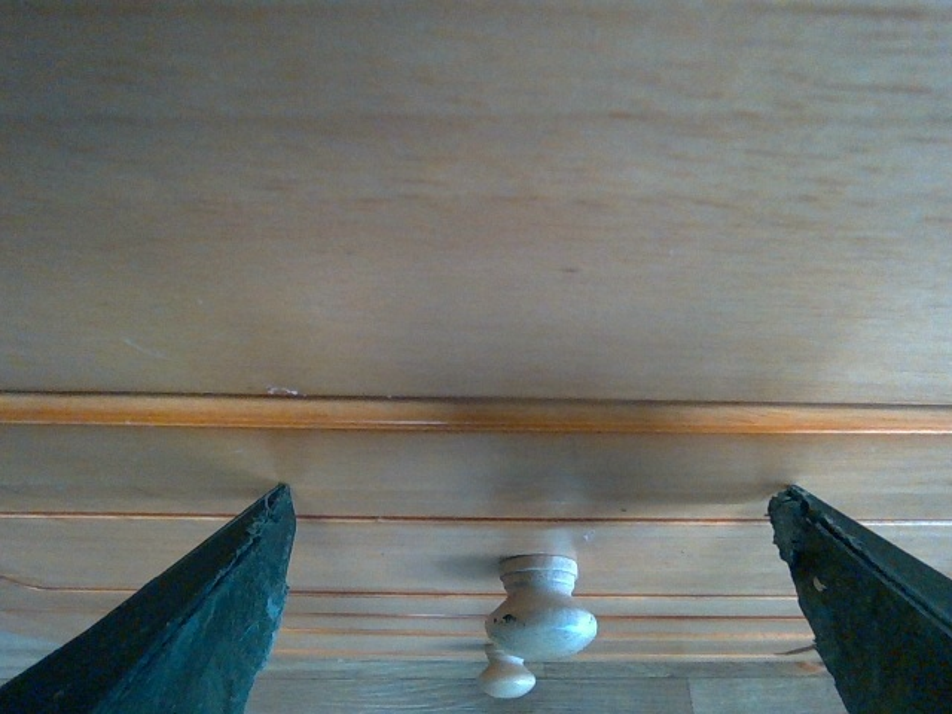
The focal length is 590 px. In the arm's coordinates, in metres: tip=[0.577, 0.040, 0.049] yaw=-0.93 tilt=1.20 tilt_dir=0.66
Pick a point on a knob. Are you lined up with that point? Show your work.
Knob: pixel (540, 615)
Where the gripper would land if lowered vertically: (523, 497)
Gap right in the picture ≈ 0.004 m
Gap up in the picture ≈ -0.008 m
Picture right, in the arm's axes = (cos(yaw), sin(yaw)) = (cos(-0.93), sin(-0.93)) = (0.598, -0.802)
Picture up, in the arm's axes = (-sin(yaw), cos(yaw)) = (0.802, 0.598)
Move = gap right * picture right + gap up * picture up = 0.004 * (0.598, -0.802) + (-0.008) * (0.802, 0.598) = (-0.004, -0.008) m
New position = tip + move = (0.577, 0.040) + (-0.004, -0.008) = (0.573, 0.032) m
Distance to move = sqrt((-0.004)^2 + (-0.008)^2) = 0.009 m
Lined up (within 0.02 m)? 0.009 < 0.02, so yes
